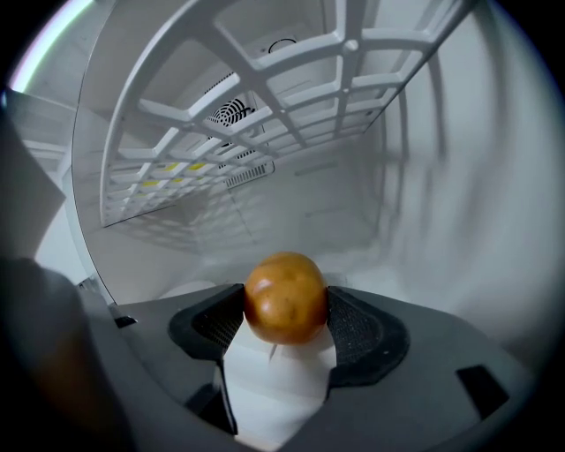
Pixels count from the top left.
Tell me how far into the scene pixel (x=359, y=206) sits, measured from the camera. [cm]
~15.4 centimeters
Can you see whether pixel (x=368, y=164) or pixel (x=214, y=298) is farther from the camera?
pixel (x=368, y=164)
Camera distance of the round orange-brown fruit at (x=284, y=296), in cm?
~7.6 centimeters
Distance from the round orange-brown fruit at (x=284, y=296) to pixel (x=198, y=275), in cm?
~24.9 centimeters
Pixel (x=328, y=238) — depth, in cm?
~17.9 centimeters
